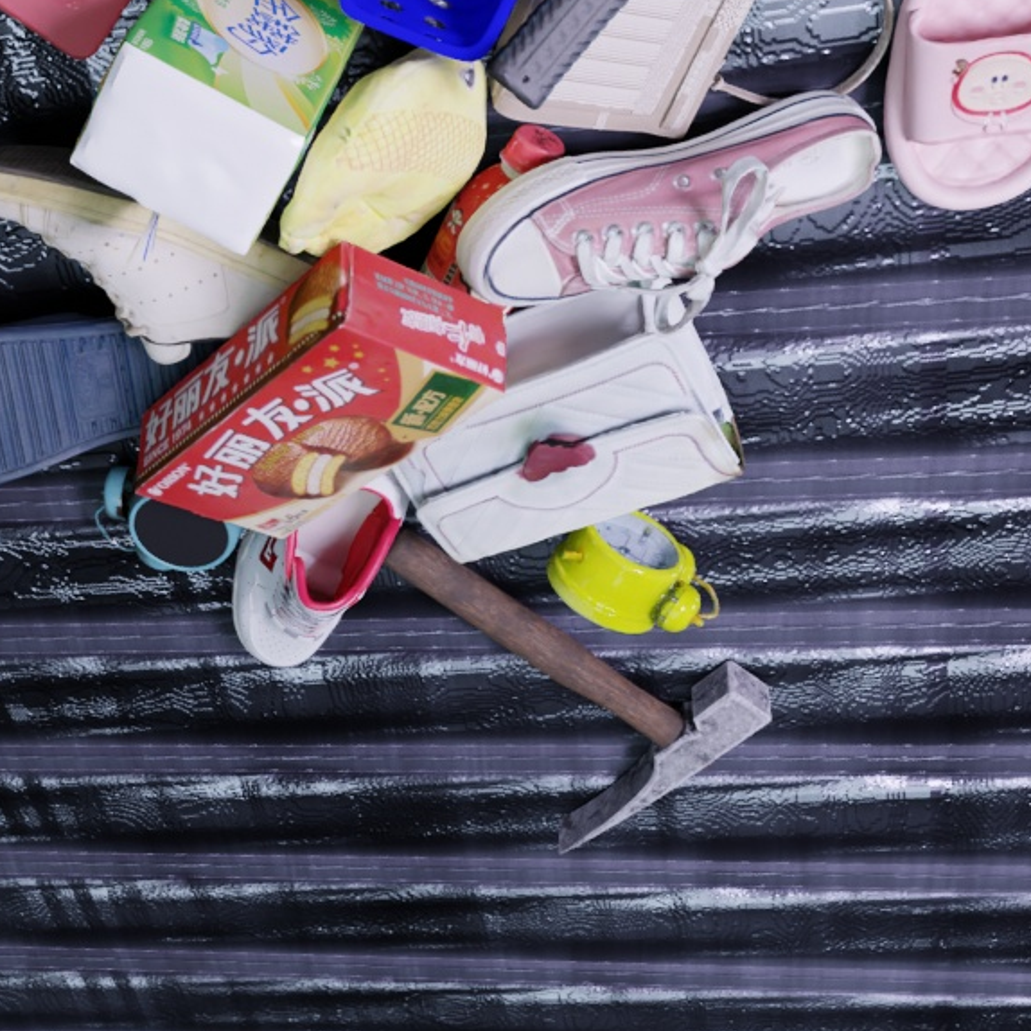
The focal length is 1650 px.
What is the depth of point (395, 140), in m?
0.881
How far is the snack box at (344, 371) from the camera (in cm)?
97.9
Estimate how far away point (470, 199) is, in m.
0.950
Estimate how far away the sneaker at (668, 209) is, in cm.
90.9
